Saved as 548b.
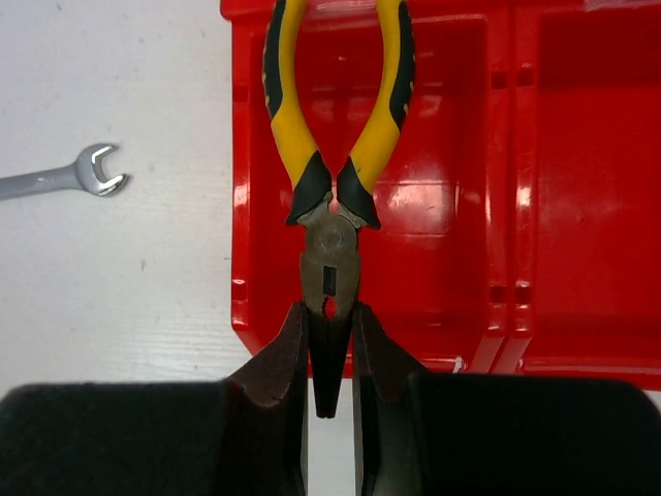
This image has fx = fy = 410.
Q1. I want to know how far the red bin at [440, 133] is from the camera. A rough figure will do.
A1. It's 9 in away.

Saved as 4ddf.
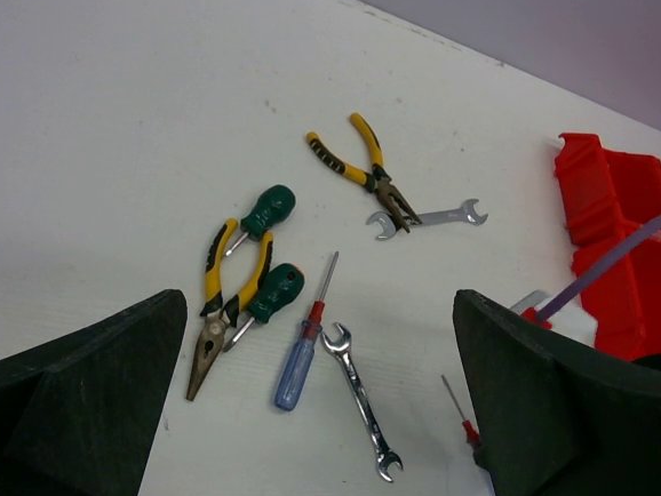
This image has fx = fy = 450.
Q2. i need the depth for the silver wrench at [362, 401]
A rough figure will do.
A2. Somewhere near 16 in.

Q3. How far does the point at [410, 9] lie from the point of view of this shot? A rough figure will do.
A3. The point at [410, 9] sits about 25 in away.

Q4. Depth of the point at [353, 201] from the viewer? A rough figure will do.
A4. Roughly 19 in.

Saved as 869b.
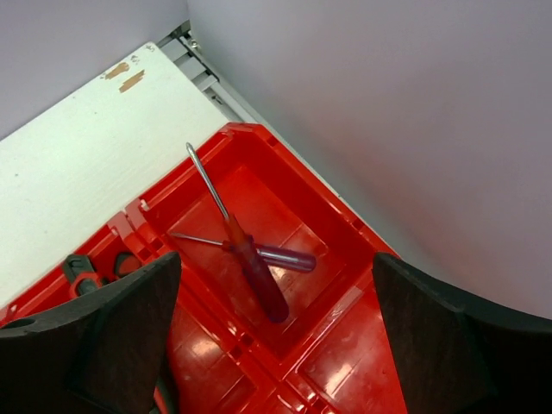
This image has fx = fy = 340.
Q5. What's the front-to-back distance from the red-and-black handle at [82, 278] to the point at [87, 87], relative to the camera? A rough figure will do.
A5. Looks like 3 in.

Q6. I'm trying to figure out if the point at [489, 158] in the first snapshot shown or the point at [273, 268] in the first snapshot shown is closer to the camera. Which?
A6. Looks like the point at [489, 158] in the first snapshot shown.

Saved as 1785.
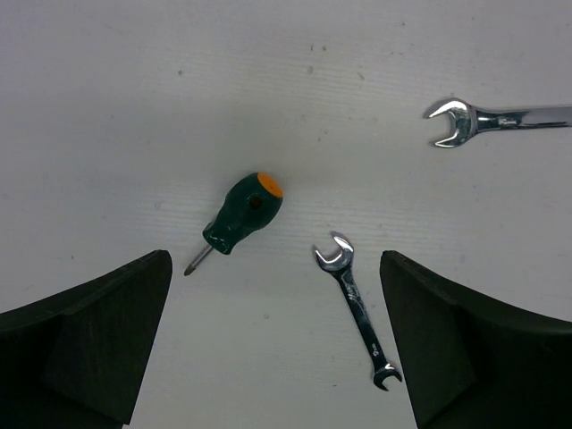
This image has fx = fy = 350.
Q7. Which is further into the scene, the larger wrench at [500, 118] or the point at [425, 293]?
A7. That would be the larger wrench at [500, 118].

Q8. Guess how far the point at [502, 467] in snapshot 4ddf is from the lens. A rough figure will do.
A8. It's roughly 4 in from the lens.

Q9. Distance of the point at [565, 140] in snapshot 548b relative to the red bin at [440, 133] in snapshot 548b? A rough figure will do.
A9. About 3 in.

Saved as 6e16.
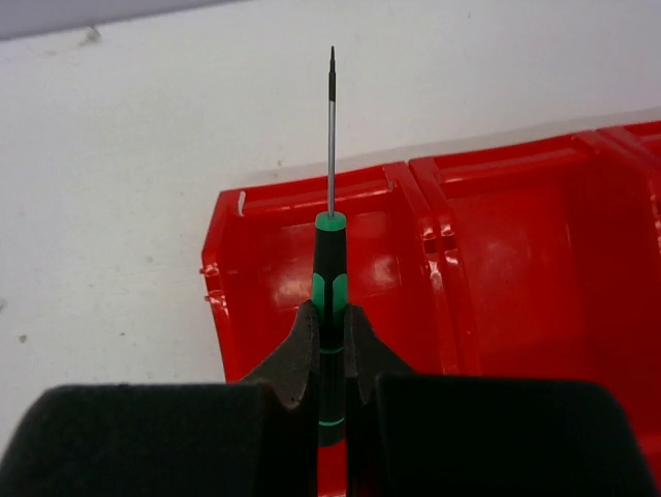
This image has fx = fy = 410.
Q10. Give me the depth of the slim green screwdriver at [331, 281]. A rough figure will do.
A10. It's about 5 in away.

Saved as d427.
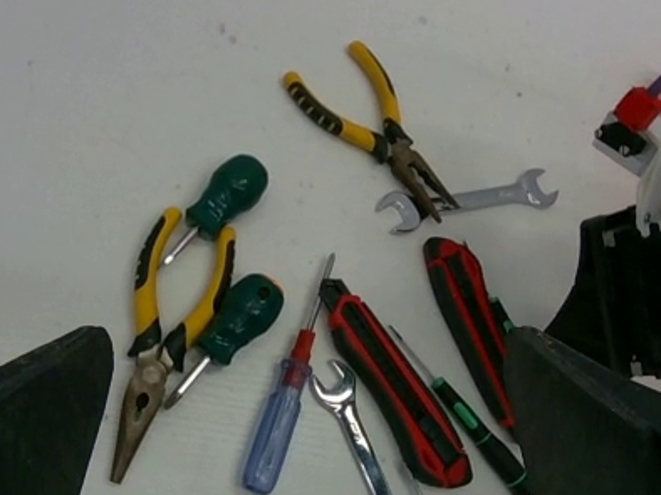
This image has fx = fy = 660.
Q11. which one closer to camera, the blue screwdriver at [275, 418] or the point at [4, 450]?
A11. The point at [4, 450] sits closer.

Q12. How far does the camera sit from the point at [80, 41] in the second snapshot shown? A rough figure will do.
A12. Its depth is about 17 in.

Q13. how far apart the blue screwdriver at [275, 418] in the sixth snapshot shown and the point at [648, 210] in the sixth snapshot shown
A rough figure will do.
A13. Close to 9 in.

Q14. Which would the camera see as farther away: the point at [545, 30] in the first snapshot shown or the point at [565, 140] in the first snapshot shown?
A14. The point at [565, 140] in the first snapshot shown is more distant.

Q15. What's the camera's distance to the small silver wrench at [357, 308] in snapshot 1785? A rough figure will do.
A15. About 11 in.

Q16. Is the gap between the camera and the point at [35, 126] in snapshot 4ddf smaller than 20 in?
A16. yes

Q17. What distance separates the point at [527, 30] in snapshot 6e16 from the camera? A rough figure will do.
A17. The point at [527, 30] in snapshot 6e16 sits about 11 in away.

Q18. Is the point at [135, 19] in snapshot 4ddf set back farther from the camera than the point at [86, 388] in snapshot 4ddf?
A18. yes

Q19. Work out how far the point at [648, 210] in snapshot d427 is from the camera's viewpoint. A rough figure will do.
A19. 14 in, roughly.

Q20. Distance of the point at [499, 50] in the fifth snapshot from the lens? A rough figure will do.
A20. About 11 in from the camera.

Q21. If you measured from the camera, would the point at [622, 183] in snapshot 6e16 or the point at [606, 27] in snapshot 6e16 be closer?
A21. That would be the point at [622, 183] in snapshot 6e16.

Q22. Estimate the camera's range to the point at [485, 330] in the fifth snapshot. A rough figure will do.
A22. 11 in from the camera.

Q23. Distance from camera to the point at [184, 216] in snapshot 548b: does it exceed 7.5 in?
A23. yes

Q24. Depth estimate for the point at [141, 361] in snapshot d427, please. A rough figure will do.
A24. That's 15 in.

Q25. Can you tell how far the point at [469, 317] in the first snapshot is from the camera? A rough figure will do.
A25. It's roughly 8 in from the lens.

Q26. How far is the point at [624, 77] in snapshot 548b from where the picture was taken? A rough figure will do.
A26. Roughly 9 in.

